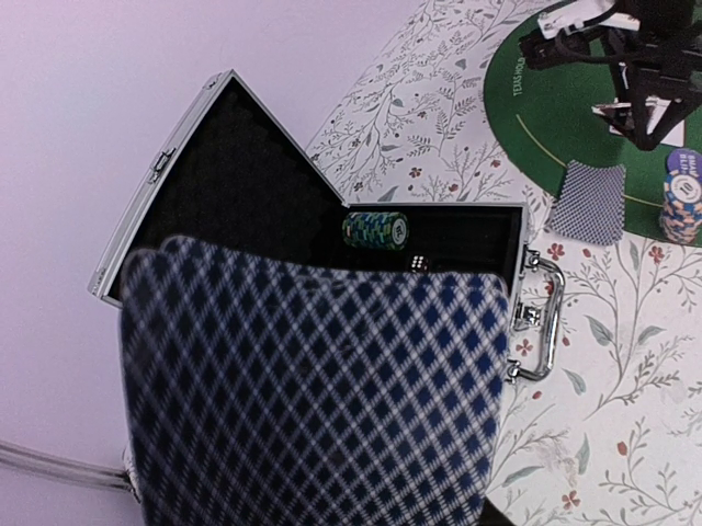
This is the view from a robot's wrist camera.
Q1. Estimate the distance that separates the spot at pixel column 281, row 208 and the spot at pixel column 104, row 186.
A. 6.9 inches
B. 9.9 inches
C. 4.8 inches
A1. B.

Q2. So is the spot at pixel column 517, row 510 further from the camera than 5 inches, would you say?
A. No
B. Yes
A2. B.

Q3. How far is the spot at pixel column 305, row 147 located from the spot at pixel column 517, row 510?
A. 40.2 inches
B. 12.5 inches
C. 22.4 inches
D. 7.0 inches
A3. C.

